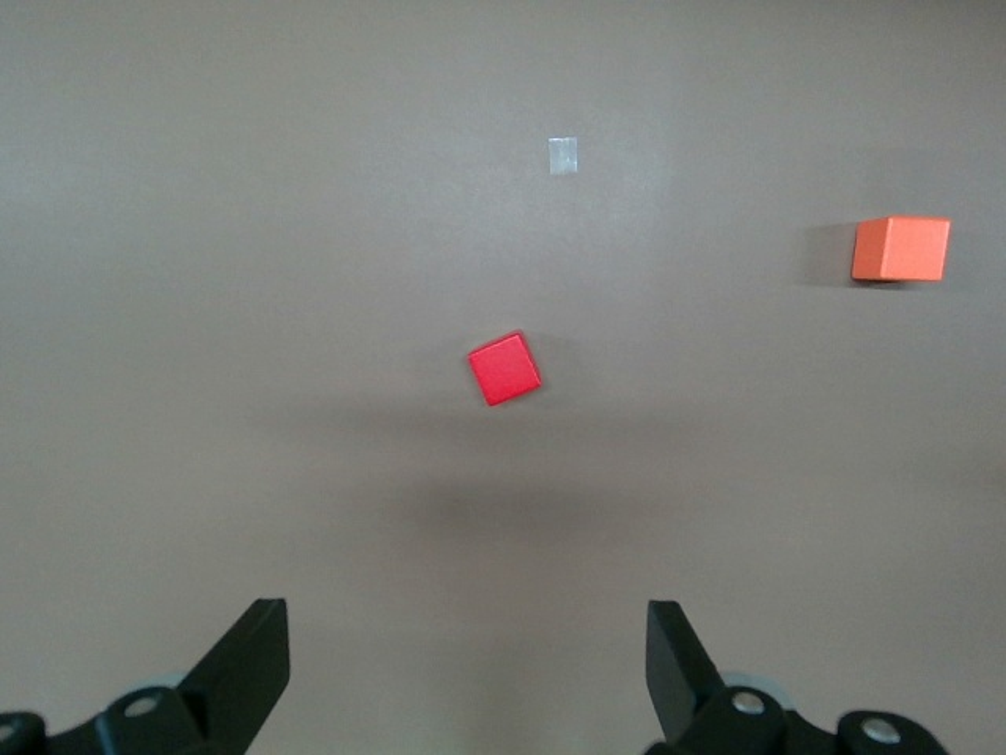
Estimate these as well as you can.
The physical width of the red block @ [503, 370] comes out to 0.054 meters.
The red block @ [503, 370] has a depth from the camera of 0.518 meters.
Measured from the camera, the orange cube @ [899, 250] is 0.483 meters away.
